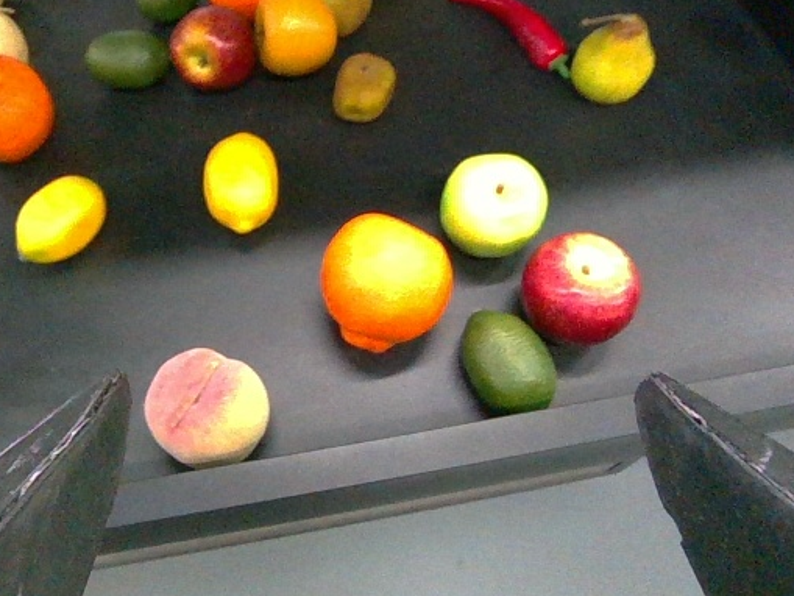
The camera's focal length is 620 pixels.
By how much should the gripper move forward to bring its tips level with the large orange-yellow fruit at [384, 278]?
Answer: In the pointing direction, the distance still to close between the jaws and the large orange-yellow fruit at [384, 278] is 28.4 cm.
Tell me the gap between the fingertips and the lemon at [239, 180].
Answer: The lemon at [239, 180] sits 42.4 cm from the gripper's fingertips.
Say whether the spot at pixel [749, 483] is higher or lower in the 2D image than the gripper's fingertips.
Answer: The spot at pixel [749, 483] is lower in the 2D image.
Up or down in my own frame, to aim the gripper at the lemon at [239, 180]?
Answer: For pointing at the lemon at [239, 180], the required vertical shift in the end effector's frame is down.
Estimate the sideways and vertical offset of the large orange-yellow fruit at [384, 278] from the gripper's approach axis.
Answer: The sideways and vertical offset from the gripper's axis to the large orange-yellow fruit at [384, 278] is 3.0 cm right and 15.6 cm down.
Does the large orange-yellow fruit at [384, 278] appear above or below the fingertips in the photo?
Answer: The large orange-yellow fruit at [384, 278] appears above the fingertips in the photo.
